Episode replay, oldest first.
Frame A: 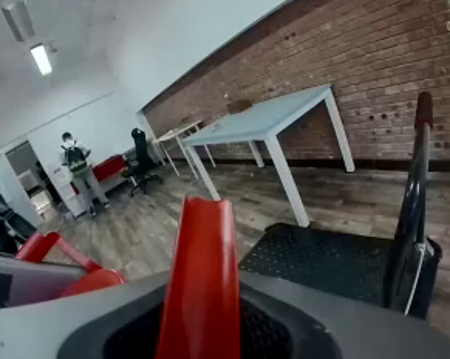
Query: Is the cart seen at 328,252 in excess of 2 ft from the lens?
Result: yes
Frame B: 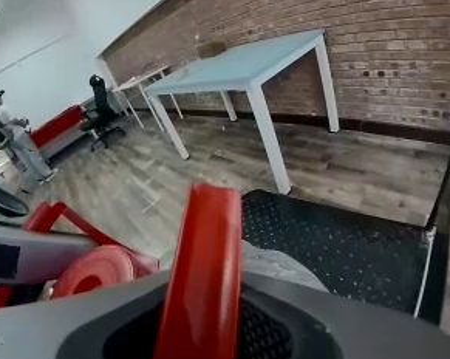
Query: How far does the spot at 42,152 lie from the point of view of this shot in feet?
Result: approx. 11.7 ft
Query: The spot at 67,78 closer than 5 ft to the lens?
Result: no
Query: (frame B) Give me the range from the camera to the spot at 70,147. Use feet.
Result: approx. 12.8 ft
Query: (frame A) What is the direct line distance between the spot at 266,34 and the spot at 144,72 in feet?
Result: approx. 8.3 ft
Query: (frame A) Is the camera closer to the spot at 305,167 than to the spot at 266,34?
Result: no
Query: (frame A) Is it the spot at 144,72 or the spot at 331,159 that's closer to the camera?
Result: the spot at 331,159
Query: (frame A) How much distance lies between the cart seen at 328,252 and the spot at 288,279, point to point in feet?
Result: approx. 0.7 ft
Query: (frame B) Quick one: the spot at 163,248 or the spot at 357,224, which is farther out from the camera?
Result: the spot at 163,248
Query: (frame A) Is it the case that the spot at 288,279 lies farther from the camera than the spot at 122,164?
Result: no
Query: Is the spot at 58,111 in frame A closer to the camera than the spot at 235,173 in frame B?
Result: no
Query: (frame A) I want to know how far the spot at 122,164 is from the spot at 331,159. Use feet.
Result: approx. 12.8 ft
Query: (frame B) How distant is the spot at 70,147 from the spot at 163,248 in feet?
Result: approx. 12.4 ft
